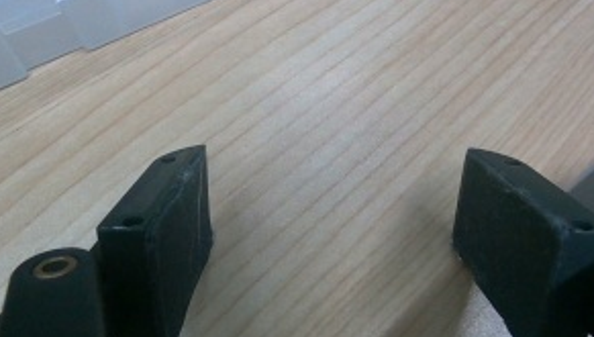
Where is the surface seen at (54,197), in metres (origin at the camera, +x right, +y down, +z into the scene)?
(-0.062, 0.007, 0.112)

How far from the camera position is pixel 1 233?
0.352 ft

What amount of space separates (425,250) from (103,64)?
10.6cm

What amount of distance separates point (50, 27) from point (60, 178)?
4.4cm

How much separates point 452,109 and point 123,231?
0.10 metres

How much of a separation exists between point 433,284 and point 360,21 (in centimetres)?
8.4

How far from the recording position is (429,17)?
14.3 centimetres

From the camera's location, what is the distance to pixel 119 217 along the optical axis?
0.07 metres

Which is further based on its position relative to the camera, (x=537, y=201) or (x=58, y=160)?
(x=58, y=160)

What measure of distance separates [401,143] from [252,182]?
0.136ft

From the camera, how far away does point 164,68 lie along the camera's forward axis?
13.2 cm

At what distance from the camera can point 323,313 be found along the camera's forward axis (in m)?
0.10

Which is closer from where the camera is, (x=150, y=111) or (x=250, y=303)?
(x=250, y=303)

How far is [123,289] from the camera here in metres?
0.07

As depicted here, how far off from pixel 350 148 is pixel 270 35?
0.152ft

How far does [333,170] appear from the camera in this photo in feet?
0.38

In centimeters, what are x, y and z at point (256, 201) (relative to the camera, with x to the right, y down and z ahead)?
(-1.0, 0.8, 11.2)

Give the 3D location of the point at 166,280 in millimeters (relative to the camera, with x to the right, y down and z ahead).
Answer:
(-20, 17, 69)

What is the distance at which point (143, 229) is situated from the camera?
6.3 centimetres

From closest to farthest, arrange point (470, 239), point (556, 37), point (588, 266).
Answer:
point (588, 266), point (470, 239), point (556, 37)

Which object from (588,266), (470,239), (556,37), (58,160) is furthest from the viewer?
(556,37)

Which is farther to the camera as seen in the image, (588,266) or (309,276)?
(309,276)

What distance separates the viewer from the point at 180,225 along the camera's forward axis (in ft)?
0.25
